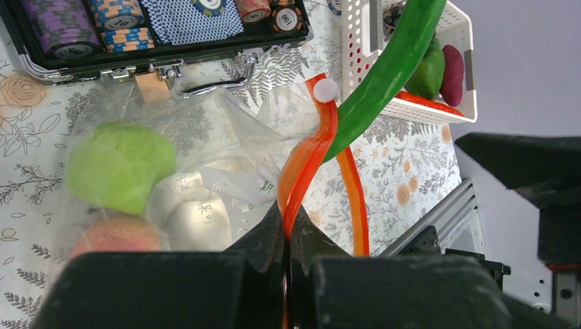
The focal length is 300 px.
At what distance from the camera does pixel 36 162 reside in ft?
0.789

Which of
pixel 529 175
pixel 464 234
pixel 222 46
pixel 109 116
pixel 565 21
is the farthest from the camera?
pixel 464 234

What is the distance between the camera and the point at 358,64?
422mm

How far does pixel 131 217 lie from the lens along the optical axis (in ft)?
0.754

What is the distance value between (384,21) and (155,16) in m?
0.389

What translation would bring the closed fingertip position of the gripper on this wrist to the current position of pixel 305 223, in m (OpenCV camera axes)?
(0.007, 0.002, -0.041)

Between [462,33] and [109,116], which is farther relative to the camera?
[462,33]

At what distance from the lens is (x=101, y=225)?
9.28 inches

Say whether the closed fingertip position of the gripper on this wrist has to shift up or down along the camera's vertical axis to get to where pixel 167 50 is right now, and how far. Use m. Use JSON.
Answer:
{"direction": "up", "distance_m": 0.126}

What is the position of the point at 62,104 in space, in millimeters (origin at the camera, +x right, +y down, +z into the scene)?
(-199, -55, 253)

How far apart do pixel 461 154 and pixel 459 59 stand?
246mm

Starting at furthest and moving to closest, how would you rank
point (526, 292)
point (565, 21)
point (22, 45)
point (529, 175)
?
point (565, 21) → point (526, 292) → point (22, 45) → point (529, 175)

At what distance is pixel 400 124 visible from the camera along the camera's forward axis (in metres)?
0.549

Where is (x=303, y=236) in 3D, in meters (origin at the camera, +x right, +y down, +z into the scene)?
(0.004, 0.022, 0.094)

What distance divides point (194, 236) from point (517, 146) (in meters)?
0.228

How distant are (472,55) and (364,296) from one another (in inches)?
26.32

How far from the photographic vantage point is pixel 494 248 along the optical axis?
0.722 meters

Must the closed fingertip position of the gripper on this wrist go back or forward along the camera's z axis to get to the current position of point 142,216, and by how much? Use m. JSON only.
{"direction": "forward", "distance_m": 0.080}

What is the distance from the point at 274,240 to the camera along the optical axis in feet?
0.297

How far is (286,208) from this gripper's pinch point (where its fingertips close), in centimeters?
3.8

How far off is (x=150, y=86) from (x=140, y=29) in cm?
4.9

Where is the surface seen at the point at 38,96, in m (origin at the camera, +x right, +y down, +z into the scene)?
(-0.212, -0.060, 0.244)

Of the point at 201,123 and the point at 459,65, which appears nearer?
the point at 201,123

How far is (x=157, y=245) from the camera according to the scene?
9.32 inches

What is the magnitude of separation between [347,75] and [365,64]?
0.122 ft

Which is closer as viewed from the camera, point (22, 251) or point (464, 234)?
point (22, 251)

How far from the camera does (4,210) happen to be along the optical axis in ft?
0.747
